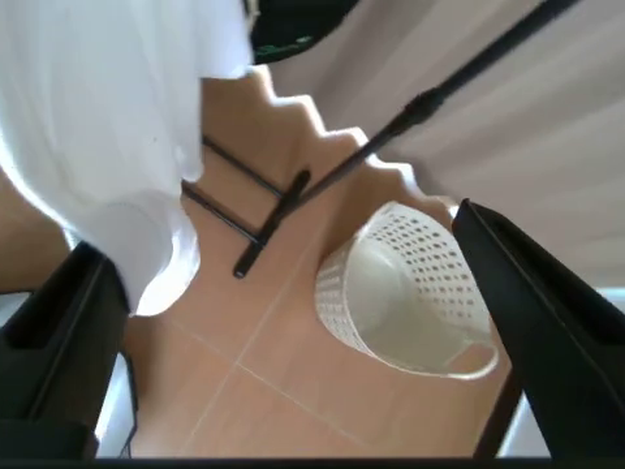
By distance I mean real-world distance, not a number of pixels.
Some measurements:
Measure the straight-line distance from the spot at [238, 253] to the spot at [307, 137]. approx. 46 cm
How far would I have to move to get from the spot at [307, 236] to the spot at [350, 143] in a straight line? approx. 36 cm
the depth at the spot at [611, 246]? approx. 126 cm
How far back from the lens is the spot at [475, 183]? approx. 136 cm
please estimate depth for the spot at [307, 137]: approx. 143 cm
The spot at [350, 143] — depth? approx. 148 cm
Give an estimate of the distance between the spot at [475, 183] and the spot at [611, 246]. approx. 40 cm
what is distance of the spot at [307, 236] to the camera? approx. 138 cm
